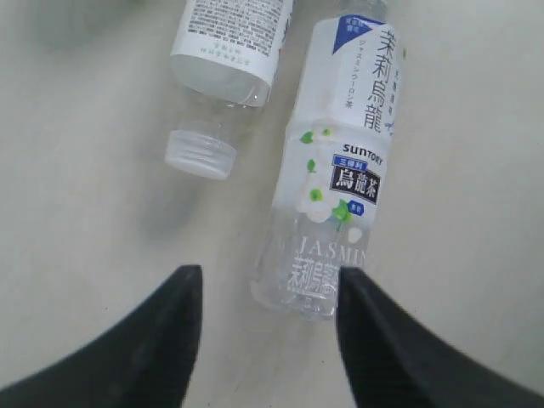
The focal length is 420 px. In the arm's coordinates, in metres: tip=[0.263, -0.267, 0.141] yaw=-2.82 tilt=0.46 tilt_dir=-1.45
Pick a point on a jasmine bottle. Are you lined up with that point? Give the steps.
Jasmine bottle: at (340, 170)
Going straight down, the gripper lands at: (252, 258)
Error right in the picture ≈ 0.046 m
Error up in the picture ≈ 0.049 m
Picture right, in the arm's axes = (cos(yaw), sin(yaw)) = (cos(-2.82), sin(-2.82)) = (-0.949, -0.316)
Picture up, in the arm's axes = (-sin(yaw), cos(yaw)) = (0.316, -0.949)
Move = error right * picture right + error up * picture up = 0.046 * (-0.949, -0.316) + 0.049 * (0.316, -0.949) = (-0.028, -0.061) m
New position = tip + move = (0.263, -0.267) + (-0.028, -0.061) = (0.235, -0.328) m
Length of the move = sqrt((-0.028)^2 + (-0.061)^2) = 0.067 m
Lined up (within 0.02 m)? 0.067 >= 0.02, so no
